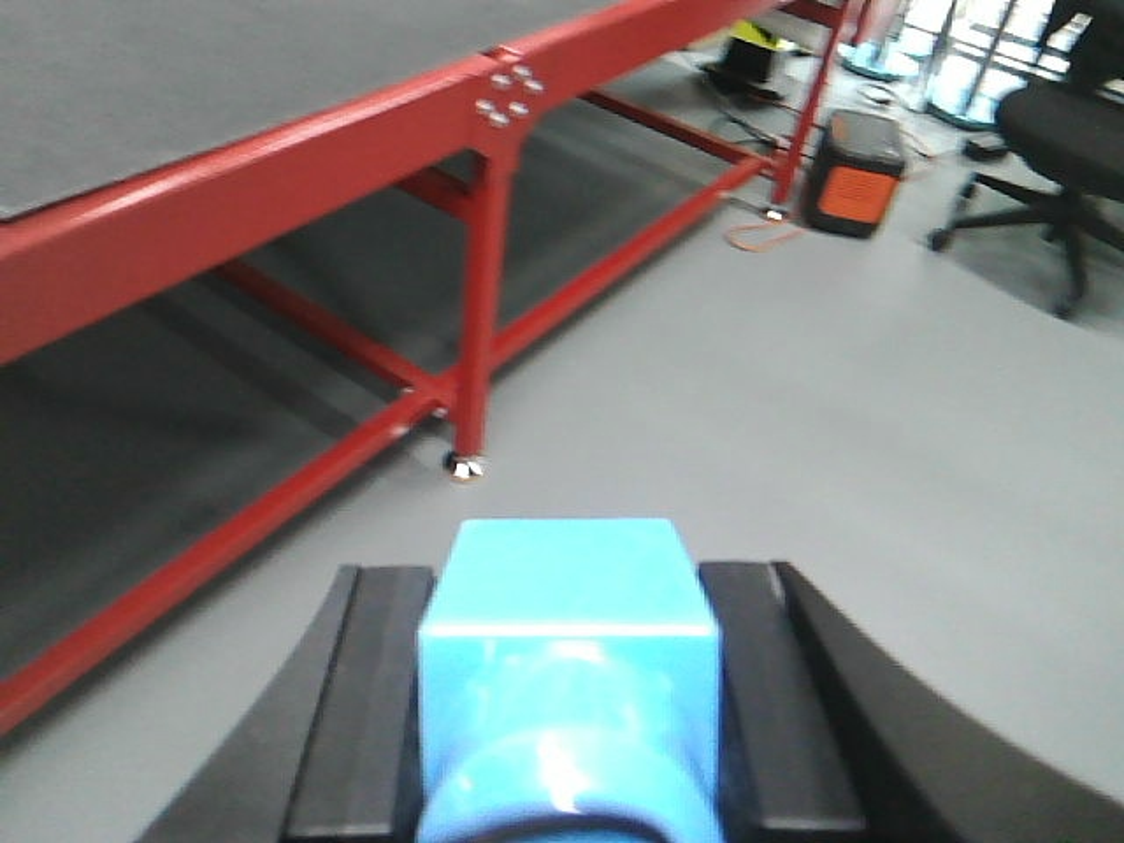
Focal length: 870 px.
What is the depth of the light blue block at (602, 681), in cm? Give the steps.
Actual span ≈ 3.3 cm
Endpoints: (420, 681), (719, 681)
Apparent span = 719 - 420 = 299 px
Depth = focal length × actual span / apparent span = 870 × 3.3 / 299 = 9.6 cm
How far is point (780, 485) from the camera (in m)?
1.671
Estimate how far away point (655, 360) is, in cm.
191.5
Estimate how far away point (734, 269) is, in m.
2.239
